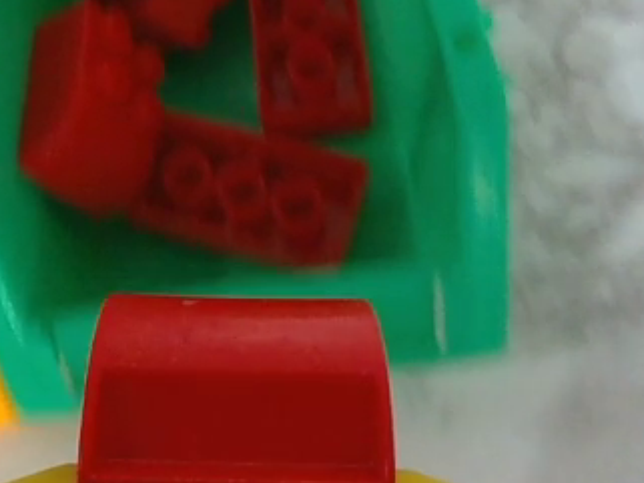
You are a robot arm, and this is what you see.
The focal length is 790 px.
Depth-wise, the point at x=1, y=349 exceeds the red brick seen at x=235, y=473 by 10 cm.
When the point at x=590, y=135 and the point at x=41, y=481 are compared by camera distance, the farther is the point at x=590, y=135.
Measured in 3D, the distance from the red brick seen at x=235, y=473 to the point at x=366, y=295 is 10 cm.
The range from the camera to the point at x=207, y=177 is 22 cm.
The direct distance between the point at x=41, y=481 and the point at x=590, y=135 works out to 20 cm.
